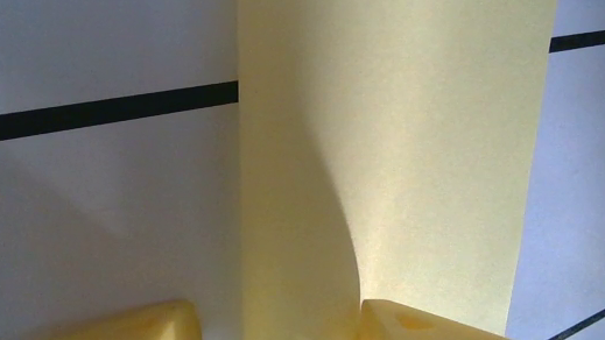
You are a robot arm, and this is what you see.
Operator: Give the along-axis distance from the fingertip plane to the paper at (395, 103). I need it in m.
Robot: 0.024 m
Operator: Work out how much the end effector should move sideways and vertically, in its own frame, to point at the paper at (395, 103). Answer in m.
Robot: Right 0.026 m / up 0.038 m
